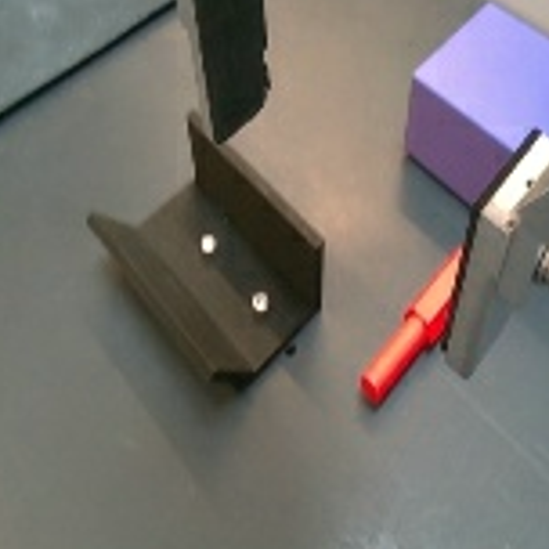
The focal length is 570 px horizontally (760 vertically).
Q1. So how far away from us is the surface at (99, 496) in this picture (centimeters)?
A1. 30.5 centimeters

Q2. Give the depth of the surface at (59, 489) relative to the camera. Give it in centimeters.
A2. 30.9 centimeters

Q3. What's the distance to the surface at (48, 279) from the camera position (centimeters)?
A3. 37.9 centimeters

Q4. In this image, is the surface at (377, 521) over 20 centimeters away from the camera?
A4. Yes

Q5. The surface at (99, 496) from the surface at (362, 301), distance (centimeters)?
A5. 17.8 centimeters

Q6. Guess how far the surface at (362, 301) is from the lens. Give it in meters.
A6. 0.358 meters

